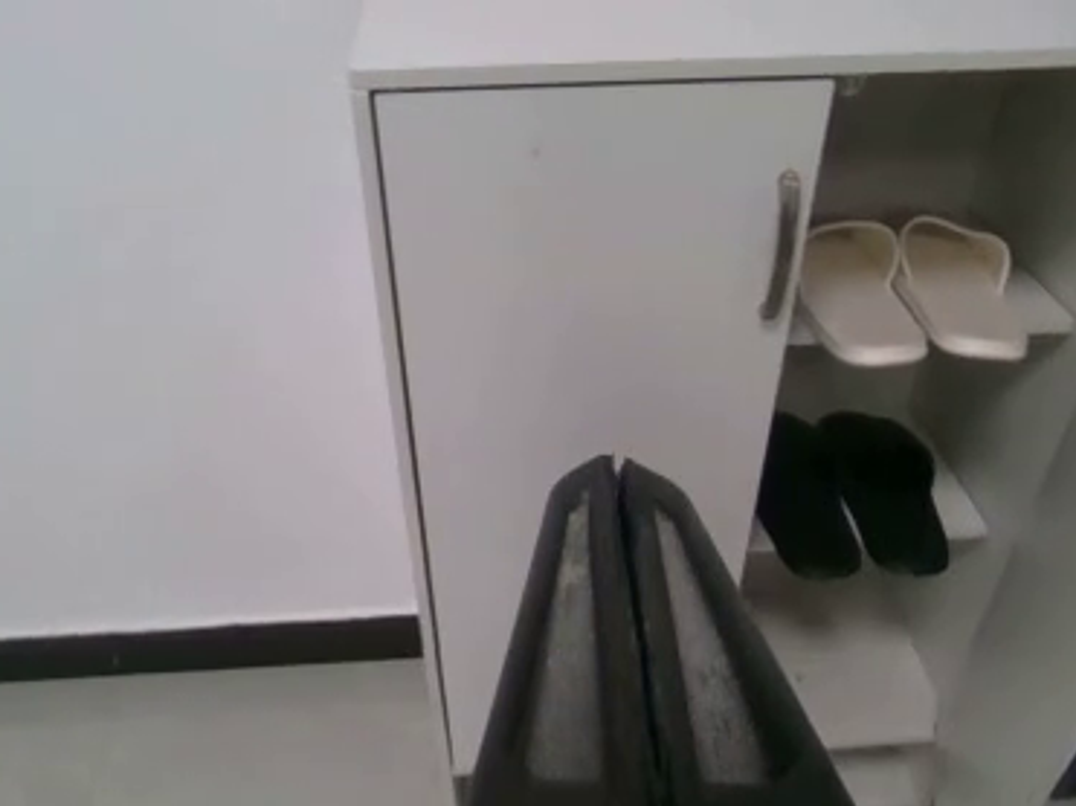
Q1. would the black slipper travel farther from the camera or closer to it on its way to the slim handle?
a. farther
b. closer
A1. b. closer

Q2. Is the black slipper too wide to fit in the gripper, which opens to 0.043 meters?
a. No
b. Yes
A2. b. Yes

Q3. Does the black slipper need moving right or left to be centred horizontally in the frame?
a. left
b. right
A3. a. left

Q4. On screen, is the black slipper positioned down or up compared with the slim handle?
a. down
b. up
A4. a. down

